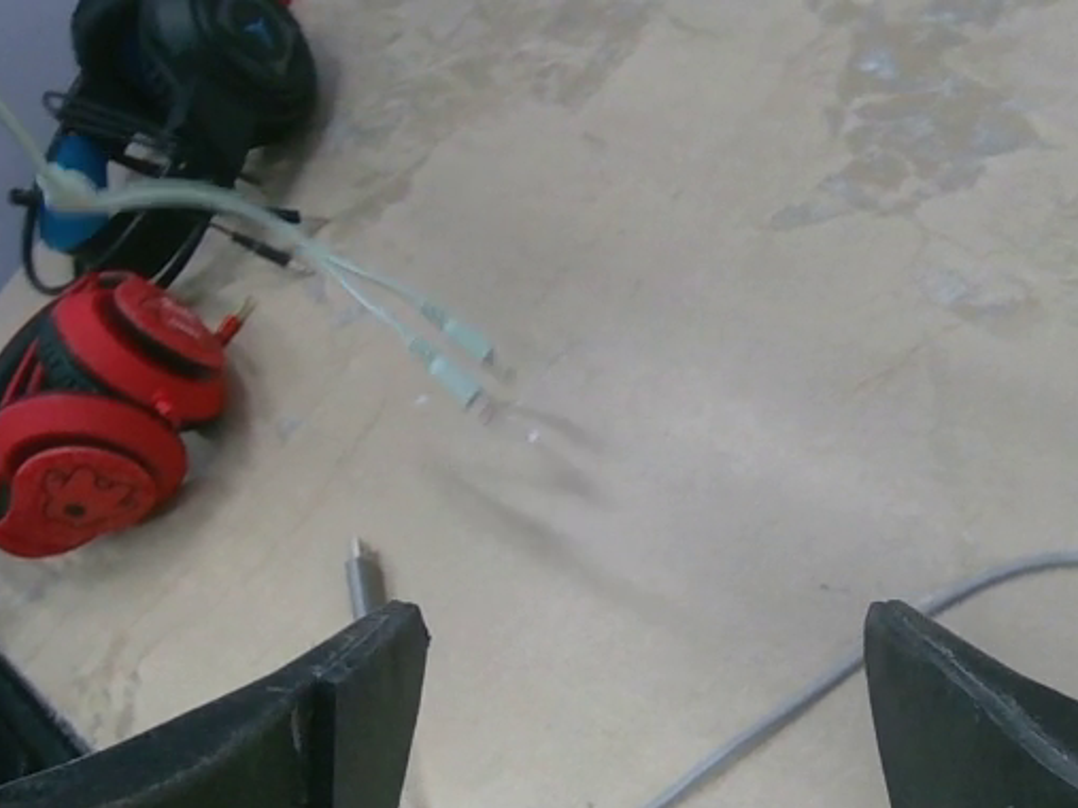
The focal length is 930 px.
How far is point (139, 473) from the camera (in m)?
0.445
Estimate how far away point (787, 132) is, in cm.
43.1
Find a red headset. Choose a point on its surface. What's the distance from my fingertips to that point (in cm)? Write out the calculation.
Where the fingertips would meet: pixel (643, 619), depth ≈ 15.0 cm
Red headset: pixel (107, 377), depth ≈ 43.5 cm
Ahead = object depth - fingertip depth = 43.5 - 15.0 = 28.5 cm
Right of the fingertips ≈ -25.8 cm
Down from the fingertips ≈ -8.6 cm
Total distance = √(ahead² + right² + down²) = √(28.5² + (-25.8)² + (-8.6)²) = 39.4 cm
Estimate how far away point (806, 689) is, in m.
0.325
